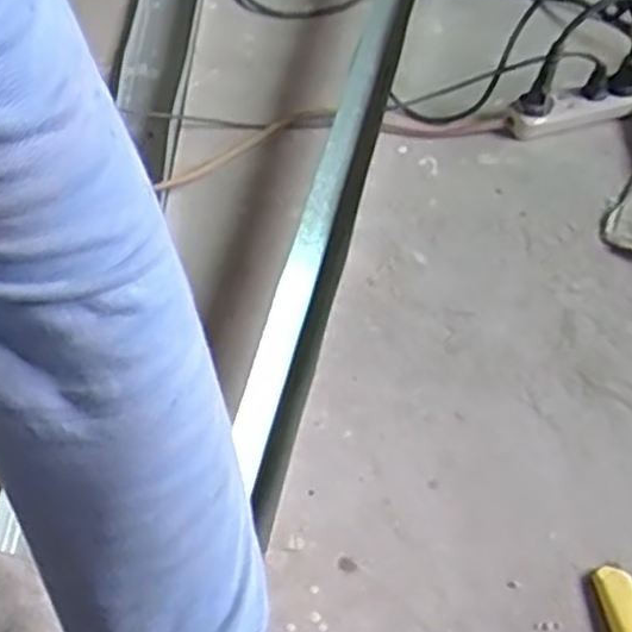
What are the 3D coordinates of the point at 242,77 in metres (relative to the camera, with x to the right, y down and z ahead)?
(-0.090, -0.274, 0.973)

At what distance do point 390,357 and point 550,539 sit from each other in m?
0.192

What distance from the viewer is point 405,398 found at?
661 mm

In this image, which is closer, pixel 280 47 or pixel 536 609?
pixel 536 609

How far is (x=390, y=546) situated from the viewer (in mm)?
571

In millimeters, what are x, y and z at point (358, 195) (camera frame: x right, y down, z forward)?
(33, -99, 713)

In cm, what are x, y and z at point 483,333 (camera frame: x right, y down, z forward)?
(13.7, 1.8, 71.1)

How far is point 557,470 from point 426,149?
1.231ft

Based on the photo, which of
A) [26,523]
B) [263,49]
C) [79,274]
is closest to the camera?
[79,274]

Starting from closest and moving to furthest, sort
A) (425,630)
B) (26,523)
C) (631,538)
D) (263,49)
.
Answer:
(26,523) < (425,630) < (631,538) < (263,49)

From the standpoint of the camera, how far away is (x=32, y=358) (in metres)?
0.262

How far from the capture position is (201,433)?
0.283 metres

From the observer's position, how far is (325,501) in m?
0.589

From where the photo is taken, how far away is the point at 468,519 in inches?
22.98

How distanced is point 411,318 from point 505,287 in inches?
3.69

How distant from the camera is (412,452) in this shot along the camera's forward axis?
0.620 m

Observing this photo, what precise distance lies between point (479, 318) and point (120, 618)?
0.503 meters

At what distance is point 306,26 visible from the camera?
40.20 inches

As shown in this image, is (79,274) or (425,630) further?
(425,630)

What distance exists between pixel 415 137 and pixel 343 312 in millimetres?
252

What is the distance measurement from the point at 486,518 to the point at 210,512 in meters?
0.345

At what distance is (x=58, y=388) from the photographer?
0.263 meters

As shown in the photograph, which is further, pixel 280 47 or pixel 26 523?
pixel 280 47
